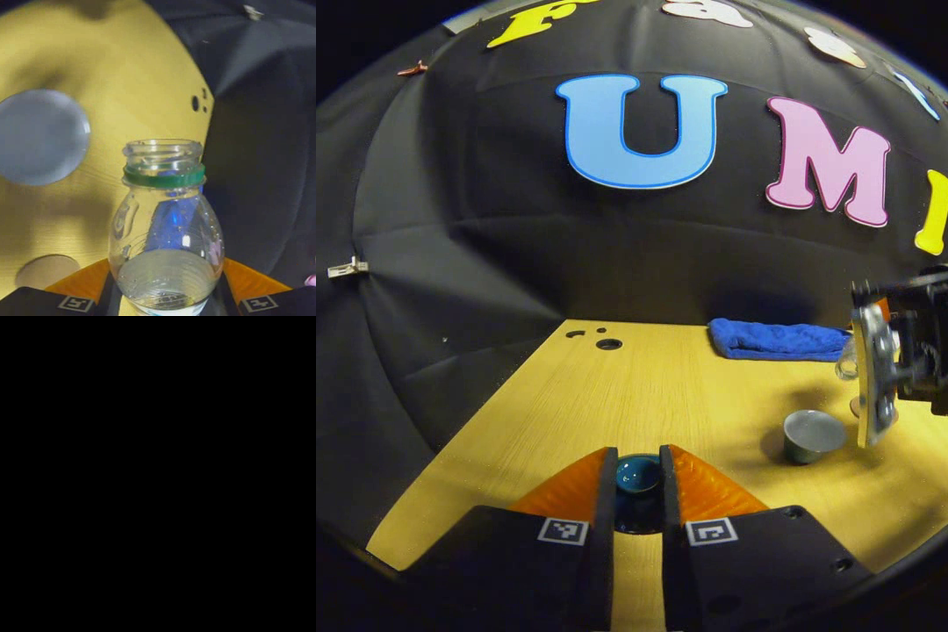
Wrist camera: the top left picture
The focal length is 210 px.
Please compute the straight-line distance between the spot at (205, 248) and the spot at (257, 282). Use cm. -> Around 4.1 cm.
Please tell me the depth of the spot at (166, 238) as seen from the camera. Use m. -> The camera is 0.084 m from the spot at (166, 238).
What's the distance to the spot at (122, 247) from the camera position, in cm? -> Depth: 8.8 cm.
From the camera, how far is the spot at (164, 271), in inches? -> Maybe 3.2 in.
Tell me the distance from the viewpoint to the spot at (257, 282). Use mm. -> The spot at (257, 282) sits about 82 mm away.
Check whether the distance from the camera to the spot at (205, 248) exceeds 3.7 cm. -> Yes
